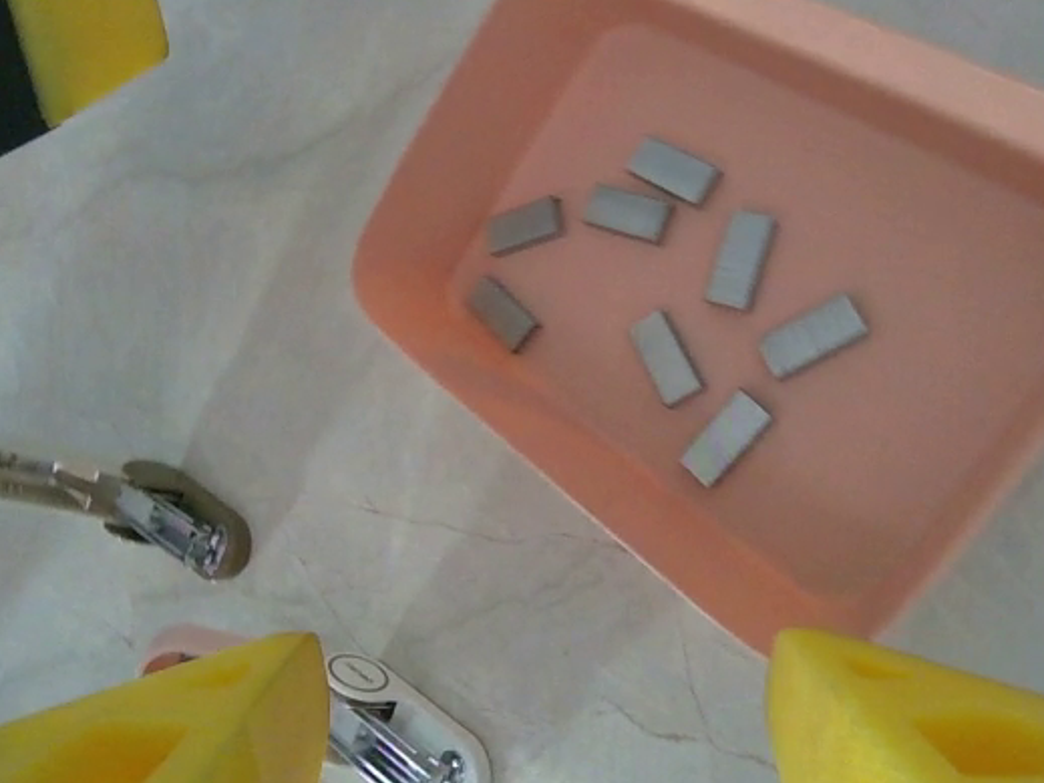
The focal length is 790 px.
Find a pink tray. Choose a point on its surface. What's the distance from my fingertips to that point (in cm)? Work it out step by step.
Where the fingertips would meet: pixel (542, 673), depth: about 9.3 cm
Pink tray: pixel (996, 222), depth: about 19.5 cm
Ahead = object depth - fingertip depth = 19.5 - 9.3 = 10.2 cm
Right of the fingertips: about 11.5 cm
Down from the fingertips: about -7.3 cm
Total distance = sqrt(ahead^2 + right^2 + down^2) = sqrt(10.2^2 + 11.5^2 + (-7.3)^2) = 17.0 cm
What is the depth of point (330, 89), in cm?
32.2
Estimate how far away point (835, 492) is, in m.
0.207
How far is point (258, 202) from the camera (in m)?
0.335
